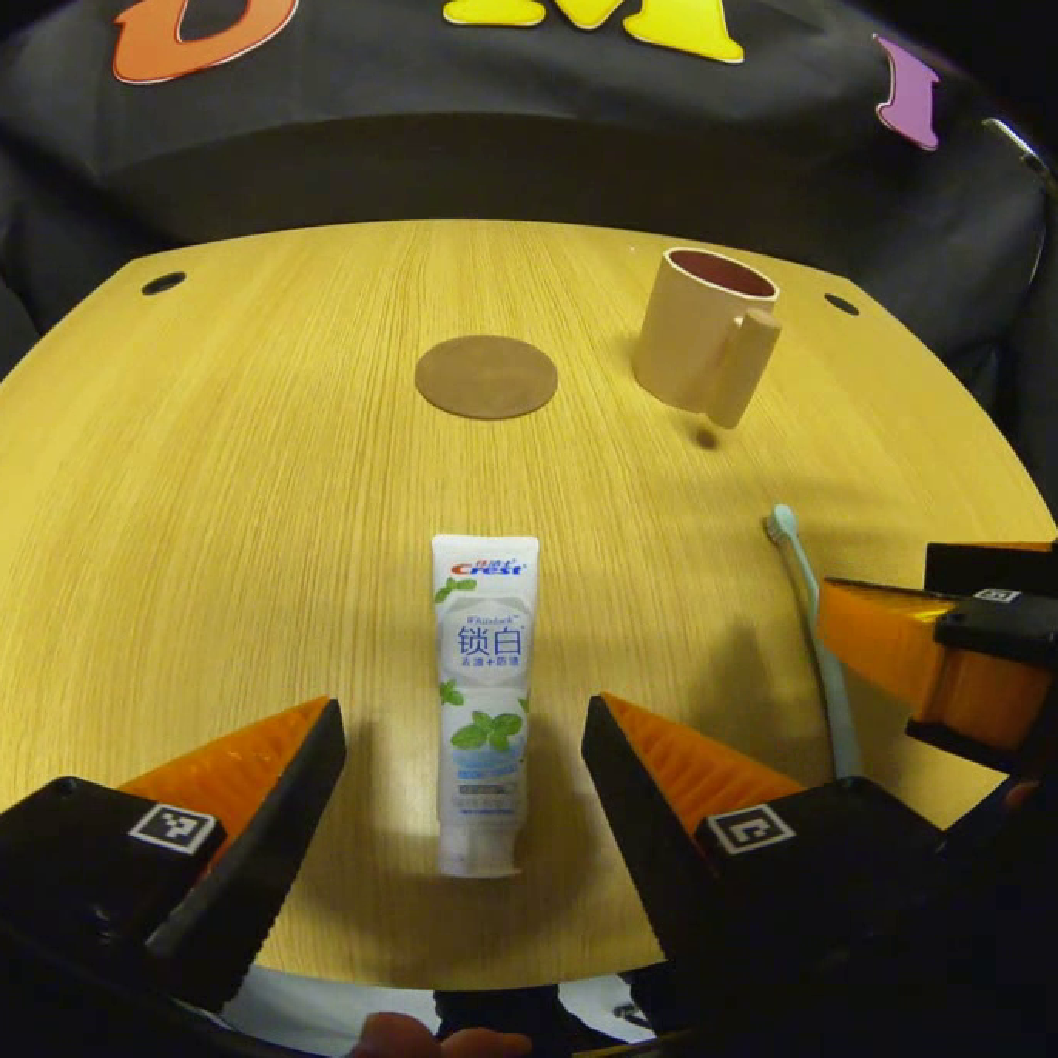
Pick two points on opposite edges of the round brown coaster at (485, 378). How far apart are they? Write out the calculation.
True size: about 9.2 cm
Edges: (414, 377), (557, 377)
Apparent size = 557 - 414 = 143 px
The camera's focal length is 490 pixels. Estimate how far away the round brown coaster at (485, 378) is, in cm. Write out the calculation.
Depth = focal length * true size / apparent size = 490 * 9.2 / 143 = 31.5 cm
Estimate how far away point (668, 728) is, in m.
0.118
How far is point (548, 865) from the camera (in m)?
0.140
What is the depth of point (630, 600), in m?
0.212
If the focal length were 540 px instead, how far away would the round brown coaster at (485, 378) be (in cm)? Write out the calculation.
Depth = focal length * true size / apparent size = 540 * 9.2 / 143 = 34.7 cm
